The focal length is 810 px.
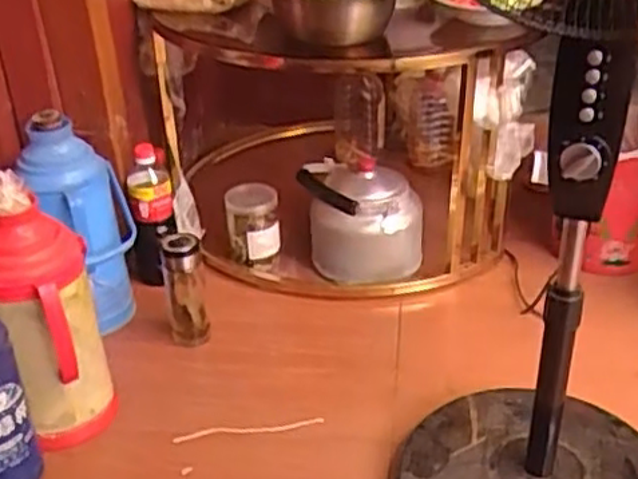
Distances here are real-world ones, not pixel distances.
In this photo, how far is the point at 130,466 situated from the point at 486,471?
48.3 cm

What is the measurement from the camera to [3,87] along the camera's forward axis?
4.041 feet

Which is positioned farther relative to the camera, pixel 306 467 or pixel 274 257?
pixel 274 257

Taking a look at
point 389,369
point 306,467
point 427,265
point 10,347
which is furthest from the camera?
point 427,265

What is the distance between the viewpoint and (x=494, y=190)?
5.054 feet

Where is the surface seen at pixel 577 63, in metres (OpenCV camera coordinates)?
(0.230, -0.157, 0.714)

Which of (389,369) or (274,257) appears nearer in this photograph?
(389,369)

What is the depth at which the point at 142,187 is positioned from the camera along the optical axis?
135.9 cm

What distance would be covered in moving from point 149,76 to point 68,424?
62.0 cm

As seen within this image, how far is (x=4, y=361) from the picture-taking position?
1.00 m

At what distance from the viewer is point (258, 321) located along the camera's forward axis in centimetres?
143.2

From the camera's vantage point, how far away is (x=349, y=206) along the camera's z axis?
136.1 centimetres

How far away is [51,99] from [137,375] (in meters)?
0.44

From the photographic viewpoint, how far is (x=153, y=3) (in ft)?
4.50

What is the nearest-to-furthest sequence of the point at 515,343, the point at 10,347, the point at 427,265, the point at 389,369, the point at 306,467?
1. the point at 10,347
2. the point at 306,467
3. the point at 389,369
4. the point at 515,343
5. the point at 427,265

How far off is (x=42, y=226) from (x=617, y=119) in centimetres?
70.4

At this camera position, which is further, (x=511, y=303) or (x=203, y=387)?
(x=511, y=303)

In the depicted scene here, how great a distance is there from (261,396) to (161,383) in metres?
0.15

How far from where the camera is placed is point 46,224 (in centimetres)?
105.4

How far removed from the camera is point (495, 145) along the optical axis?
1.38 metres

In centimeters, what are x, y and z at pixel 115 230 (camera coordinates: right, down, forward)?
(-31.7, -1.4, 128.5)

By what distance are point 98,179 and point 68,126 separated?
9.1 centimetres

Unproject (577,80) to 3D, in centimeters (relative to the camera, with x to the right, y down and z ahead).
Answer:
(24.2, -14.9, 75.2)
